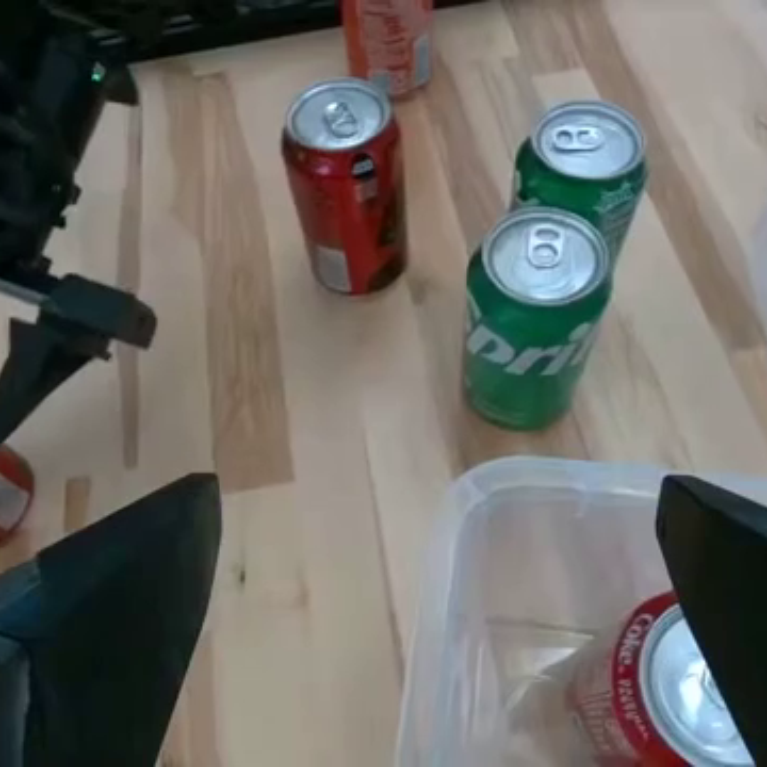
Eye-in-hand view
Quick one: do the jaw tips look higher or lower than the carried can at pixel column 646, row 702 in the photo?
In the photo, the jaw tips appear higher than the carried can at pixel column 646, row 702.

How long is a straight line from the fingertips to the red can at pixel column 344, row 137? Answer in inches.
Distance is 11.0 inches.

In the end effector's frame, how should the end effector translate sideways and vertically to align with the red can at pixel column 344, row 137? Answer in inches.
Shift 1.0 inches to the left and 2.0 inches up.

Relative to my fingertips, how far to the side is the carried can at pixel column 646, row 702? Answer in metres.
0.074 metres to the right, approximately.

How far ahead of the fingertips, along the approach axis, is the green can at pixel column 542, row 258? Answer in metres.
0.208 metres more.

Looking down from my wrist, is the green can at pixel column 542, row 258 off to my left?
No.

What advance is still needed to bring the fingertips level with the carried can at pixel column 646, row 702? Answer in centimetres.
Looks like 6.8 centimetres.

